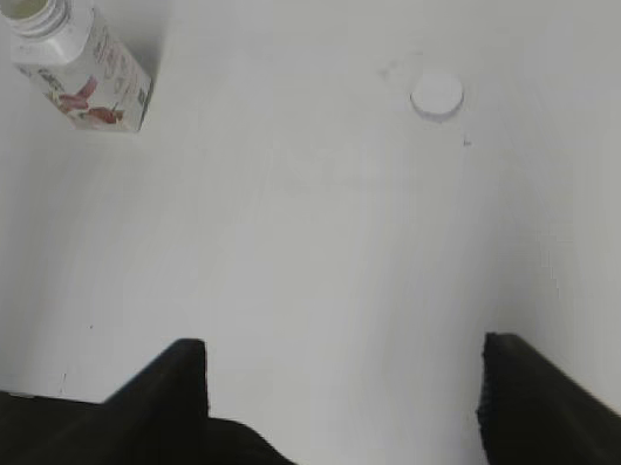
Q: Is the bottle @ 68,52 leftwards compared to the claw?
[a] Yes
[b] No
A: [a]
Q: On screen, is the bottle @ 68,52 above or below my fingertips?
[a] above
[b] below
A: [a]
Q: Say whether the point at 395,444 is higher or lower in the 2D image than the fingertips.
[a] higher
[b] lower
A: [b]
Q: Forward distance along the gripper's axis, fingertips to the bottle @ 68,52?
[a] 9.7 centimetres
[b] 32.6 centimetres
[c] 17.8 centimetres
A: [b]
